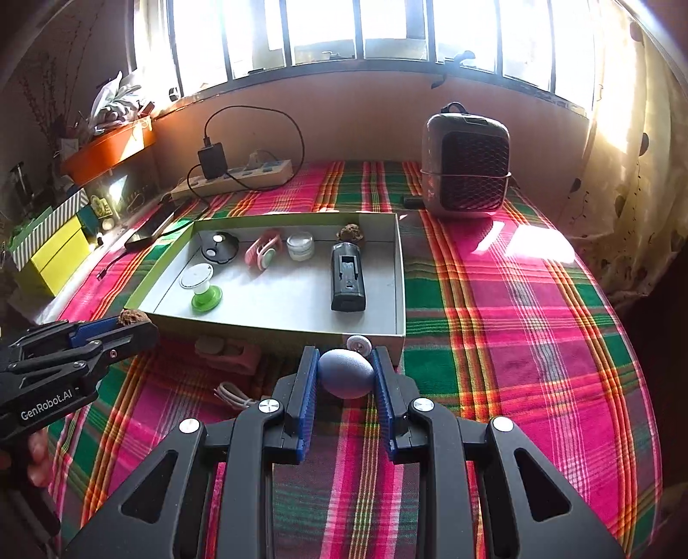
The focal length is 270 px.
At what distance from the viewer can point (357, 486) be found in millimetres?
118

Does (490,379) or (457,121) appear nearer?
(490,379)

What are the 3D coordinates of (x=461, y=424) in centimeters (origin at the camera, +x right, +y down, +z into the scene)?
(3.8, 4.3, 7.0)

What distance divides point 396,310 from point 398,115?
41.9cm

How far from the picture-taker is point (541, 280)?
0.727 ft

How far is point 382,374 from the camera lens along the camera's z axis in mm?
96

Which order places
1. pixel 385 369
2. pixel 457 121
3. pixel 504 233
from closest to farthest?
pixel 385 369 → pixel 457 121 → pixel 504 233

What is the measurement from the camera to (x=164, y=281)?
0.237 meters

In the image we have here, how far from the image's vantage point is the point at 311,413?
86mm

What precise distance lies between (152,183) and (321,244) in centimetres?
56.3

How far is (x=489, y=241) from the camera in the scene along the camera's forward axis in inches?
10.72

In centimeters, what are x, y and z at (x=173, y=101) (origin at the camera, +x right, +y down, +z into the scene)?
(-40.9, -45.3, 42.2)

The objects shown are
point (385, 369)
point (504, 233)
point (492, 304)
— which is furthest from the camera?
point (504, 233)

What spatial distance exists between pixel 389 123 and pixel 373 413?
49.7 cm

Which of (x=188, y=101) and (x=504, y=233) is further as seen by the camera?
(x=188, y=101)

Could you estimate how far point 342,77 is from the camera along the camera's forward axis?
0.383 meters

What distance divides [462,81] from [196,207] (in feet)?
1.811

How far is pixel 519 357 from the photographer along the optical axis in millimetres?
165

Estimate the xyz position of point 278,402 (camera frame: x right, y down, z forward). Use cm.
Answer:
(-2.1, 3.8, 8.0)

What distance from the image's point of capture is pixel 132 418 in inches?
5.61

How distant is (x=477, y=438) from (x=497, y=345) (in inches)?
5.39

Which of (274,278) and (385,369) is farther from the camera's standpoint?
(274,278)

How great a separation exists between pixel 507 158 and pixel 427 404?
12.23 inches
